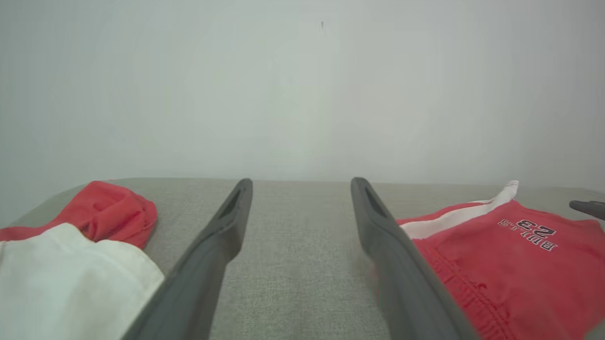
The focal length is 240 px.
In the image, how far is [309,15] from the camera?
435 millimetres

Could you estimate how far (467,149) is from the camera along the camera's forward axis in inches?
22.58

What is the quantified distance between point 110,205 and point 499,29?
2.310 feet

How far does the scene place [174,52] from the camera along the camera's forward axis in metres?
0.44

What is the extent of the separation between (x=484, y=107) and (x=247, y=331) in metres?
0.63

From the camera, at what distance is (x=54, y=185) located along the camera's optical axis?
0.52 meters

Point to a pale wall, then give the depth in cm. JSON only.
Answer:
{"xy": [299, 89], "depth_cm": 48.6}

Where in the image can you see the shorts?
(520, 267)

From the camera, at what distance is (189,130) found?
19.63 inches

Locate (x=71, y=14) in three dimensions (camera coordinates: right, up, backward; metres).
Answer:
(-0.404, 0.274, -0.397)

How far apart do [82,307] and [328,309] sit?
170mm

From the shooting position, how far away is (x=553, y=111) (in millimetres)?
549

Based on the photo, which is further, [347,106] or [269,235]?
[347,106]

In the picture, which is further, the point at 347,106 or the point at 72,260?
the point at 347,106

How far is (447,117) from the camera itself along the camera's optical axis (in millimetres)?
535

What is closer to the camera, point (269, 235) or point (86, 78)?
point (269, 235)

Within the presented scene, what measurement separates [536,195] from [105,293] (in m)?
0.63

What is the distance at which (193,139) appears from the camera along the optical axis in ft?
1.66

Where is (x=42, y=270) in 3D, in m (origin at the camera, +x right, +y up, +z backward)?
(-0.187, -0.072, -0.157)
